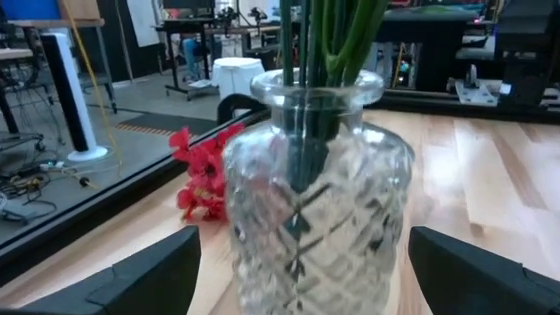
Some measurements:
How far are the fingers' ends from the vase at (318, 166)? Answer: 0.039 metres
